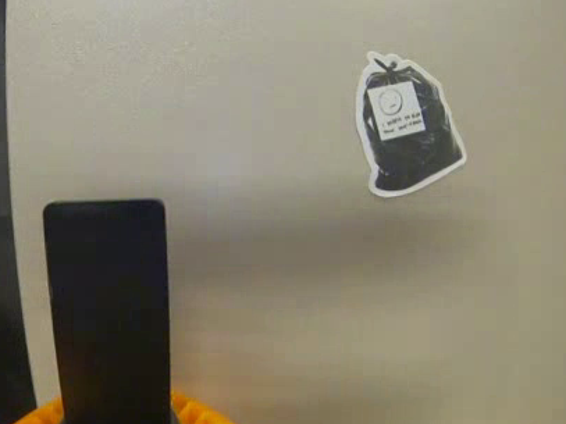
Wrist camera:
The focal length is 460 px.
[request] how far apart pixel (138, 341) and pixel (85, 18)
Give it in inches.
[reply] Pixel (138, 341) and pixel (85, 18) are 4.6 inches apart.
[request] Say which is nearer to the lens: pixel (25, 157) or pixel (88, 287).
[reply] Looking at pixel (25, 157) and pixel (88, 287), the camera sits closer to pixel (88, 287).
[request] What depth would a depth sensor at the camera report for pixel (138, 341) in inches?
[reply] From the lens, pixel (138, 341) is about 4.1 inches away.
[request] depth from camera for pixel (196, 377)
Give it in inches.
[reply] Looking through the camera, pixel (196, 377) is about 5.7 inches away.
